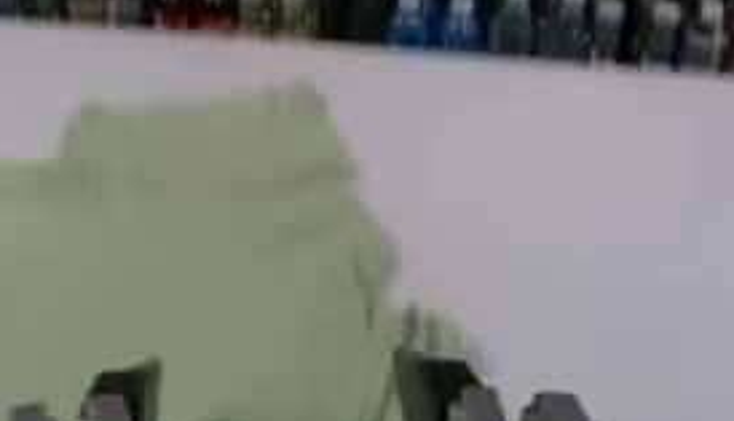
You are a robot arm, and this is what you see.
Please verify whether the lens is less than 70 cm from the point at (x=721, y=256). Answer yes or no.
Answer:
Yes
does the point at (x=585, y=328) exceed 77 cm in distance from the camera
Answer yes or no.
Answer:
No
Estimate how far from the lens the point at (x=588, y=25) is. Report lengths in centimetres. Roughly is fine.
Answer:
140
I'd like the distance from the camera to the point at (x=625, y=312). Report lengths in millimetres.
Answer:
452
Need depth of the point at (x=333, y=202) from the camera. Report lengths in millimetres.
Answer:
507
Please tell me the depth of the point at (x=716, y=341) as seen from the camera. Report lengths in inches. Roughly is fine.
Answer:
17
